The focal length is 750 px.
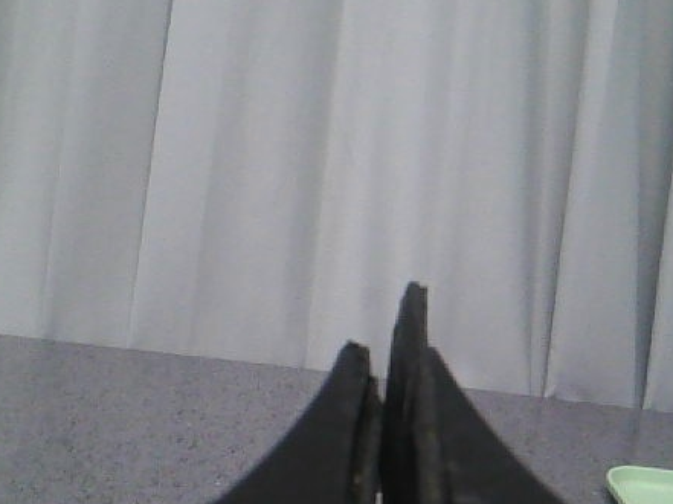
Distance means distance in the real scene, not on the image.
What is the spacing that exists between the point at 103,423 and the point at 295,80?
0.38 metres

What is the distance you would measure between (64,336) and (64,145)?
197mm

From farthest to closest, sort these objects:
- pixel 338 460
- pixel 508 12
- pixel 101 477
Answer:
pixel 508 12, pixel 101 477, pixel 338 460

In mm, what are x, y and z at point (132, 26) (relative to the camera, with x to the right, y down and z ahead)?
(-204, -226, 767)

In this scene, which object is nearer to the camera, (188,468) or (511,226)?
(188,468)

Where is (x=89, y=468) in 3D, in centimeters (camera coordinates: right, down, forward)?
(-16.5, 14.5, 52.8)

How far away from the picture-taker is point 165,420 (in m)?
0.62

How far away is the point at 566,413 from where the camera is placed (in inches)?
29.60

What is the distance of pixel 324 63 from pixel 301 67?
0.02 metres

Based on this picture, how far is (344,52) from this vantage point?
2.513 ft

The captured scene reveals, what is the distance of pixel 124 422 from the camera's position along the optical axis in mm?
616

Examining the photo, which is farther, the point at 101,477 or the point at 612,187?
the point at 612,187

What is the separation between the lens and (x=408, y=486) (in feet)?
0.31

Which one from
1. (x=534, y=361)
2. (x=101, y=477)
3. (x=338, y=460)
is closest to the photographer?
(x=338, y=460)

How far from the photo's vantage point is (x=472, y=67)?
2.492 ft

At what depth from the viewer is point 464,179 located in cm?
77.4

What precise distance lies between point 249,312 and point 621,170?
16.40 inches

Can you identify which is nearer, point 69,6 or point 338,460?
point 338,460

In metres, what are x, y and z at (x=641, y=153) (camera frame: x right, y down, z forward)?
(0.320, -0.103, 0.764)

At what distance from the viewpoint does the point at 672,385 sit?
2.611 feet

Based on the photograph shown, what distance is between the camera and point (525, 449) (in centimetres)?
64.0

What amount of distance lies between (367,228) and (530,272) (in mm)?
182

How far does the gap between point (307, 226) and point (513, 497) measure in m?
0.72
